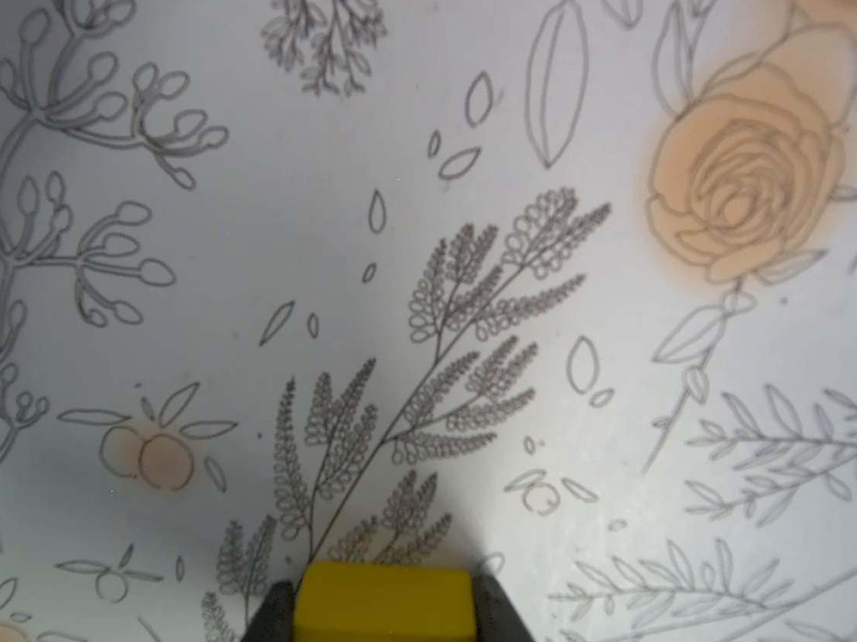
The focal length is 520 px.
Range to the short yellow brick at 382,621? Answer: That's 0.083 metres.
